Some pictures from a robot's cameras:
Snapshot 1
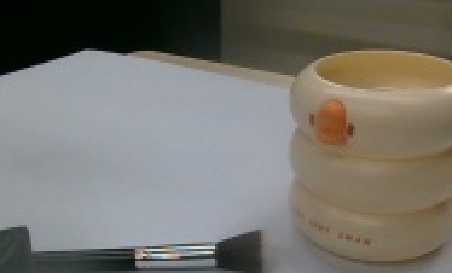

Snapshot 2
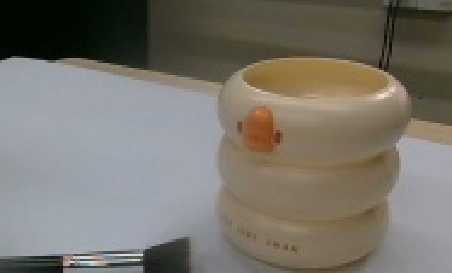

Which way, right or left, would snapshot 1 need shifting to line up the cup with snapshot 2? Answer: left
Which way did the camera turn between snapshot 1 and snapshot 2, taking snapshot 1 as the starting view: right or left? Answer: right
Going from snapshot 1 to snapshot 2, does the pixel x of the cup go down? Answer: yes
